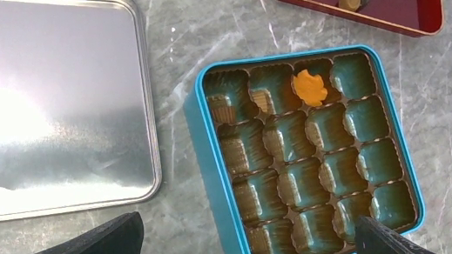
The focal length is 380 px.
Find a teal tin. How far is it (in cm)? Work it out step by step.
Location: (307, 168)
Opposite edges: (205, 186), (402, 129)
Size in pixels = sqrt((402 - 205)^2 + (186 - 129)^2) = 205 px
Physical size: about 19.4 cm
Distance = focal length * physical size / size in pixels = 380 * 19.4 / 205 = 36.0 cm
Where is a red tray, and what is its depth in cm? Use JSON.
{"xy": [402, 11], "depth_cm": 46.0}
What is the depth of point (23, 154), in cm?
28.7
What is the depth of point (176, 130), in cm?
33.5
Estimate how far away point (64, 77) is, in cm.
30.6
